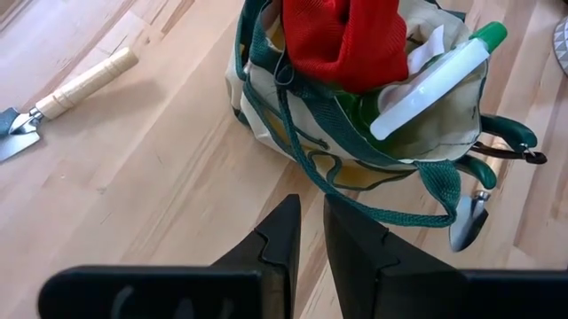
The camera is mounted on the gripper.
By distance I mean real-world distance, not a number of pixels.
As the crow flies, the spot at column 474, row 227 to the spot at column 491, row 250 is 4.0 cm.
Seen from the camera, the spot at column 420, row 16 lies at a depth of 22.2 cm.
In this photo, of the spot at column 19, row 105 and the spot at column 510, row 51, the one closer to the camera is the spot at column 19, row 105.
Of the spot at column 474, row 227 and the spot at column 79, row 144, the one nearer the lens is the spot at column 79, row 144.
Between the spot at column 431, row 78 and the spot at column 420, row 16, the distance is 7.3 cm.
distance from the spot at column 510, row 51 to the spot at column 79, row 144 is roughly 57.6 cm
